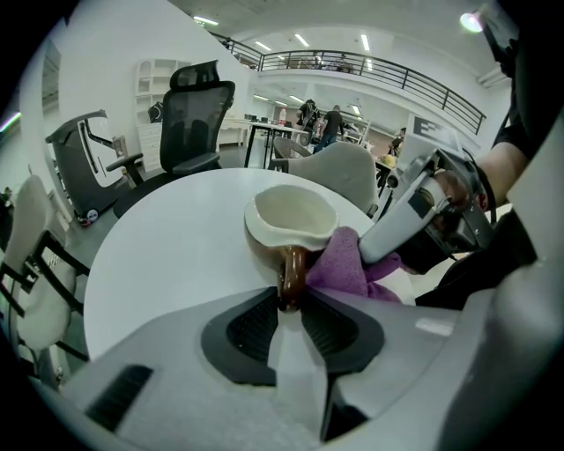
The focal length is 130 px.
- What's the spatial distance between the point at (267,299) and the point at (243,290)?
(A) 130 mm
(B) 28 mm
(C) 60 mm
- (C) 60 mm
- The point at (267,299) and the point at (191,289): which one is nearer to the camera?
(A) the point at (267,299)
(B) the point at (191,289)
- (A) the point at (267,299)
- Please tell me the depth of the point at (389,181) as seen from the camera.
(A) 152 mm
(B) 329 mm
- (A) 152 mm
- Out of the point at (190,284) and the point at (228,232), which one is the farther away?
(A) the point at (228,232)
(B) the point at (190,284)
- (A) the point at (228,232)
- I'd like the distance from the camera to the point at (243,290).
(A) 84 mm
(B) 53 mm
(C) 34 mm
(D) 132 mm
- (D) 132 mm
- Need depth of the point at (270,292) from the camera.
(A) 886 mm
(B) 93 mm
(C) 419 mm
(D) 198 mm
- (B) 93 mm
